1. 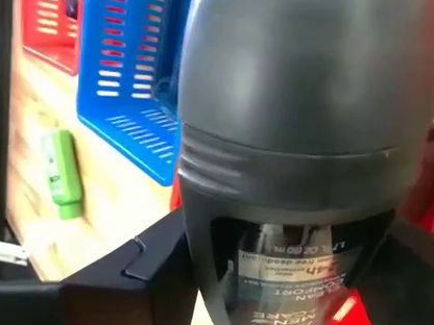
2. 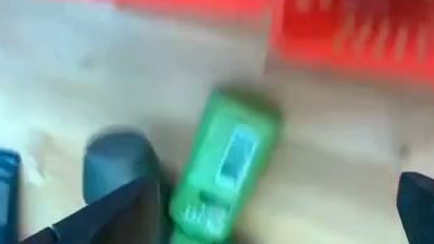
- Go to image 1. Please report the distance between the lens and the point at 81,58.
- It's about 22.6 centimeters away.
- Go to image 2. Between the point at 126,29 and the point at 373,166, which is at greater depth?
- The point at 126,29 is the farther one.
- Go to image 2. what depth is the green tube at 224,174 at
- It's 20.3 centimeters away.
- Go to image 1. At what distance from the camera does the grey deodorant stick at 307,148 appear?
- Estimated at 5.7 centimeters.
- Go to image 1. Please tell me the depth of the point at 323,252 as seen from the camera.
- That's 6.8 centimeters.
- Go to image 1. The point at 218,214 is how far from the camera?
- Roughly 6.7 centimeters from the viewpoint.
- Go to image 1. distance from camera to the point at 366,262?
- Depth: 7.7 centimeters.
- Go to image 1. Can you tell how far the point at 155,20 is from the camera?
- 24.0 centimeters, roughly.
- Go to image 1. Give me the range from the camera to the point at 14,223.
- 58.6 centimeters from the camera.
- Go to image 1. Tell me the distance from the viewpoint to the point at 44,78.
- Maybe 43.5 centimeters.
